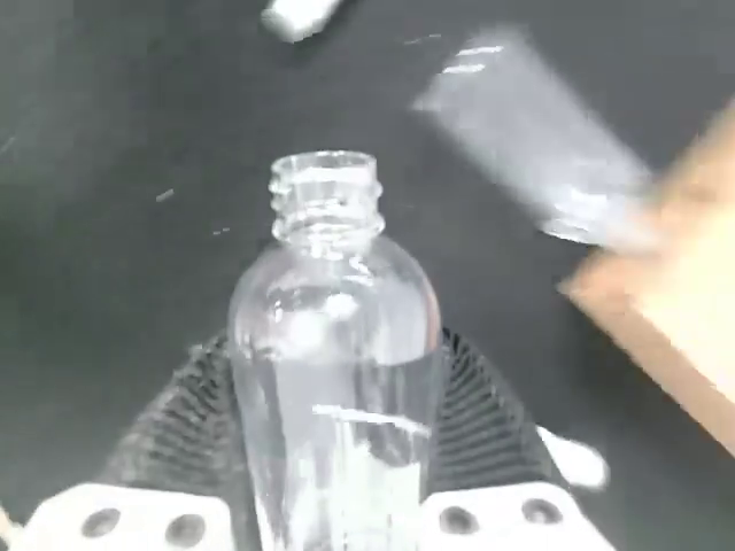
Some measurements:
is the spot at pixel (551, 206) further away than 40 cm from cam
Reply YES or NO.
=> NO
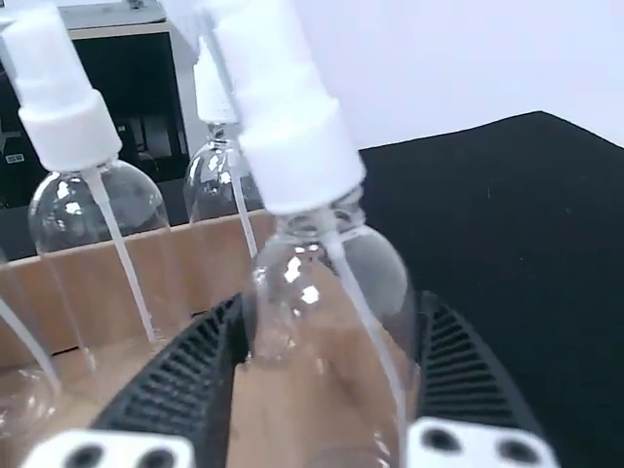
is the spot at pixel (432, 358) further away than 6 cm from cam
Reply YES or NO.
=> YES
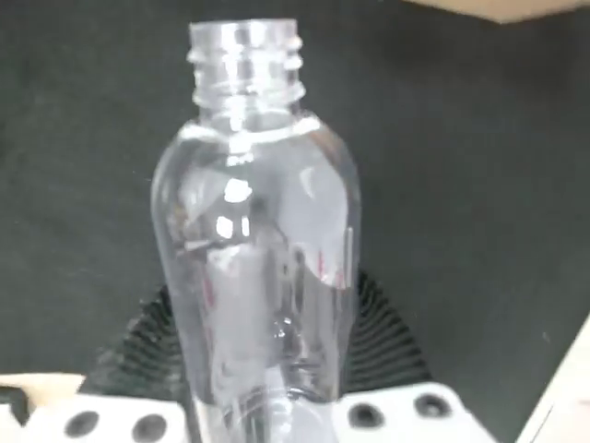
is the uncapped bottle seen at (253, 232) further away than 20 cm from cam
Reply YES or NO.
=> NO
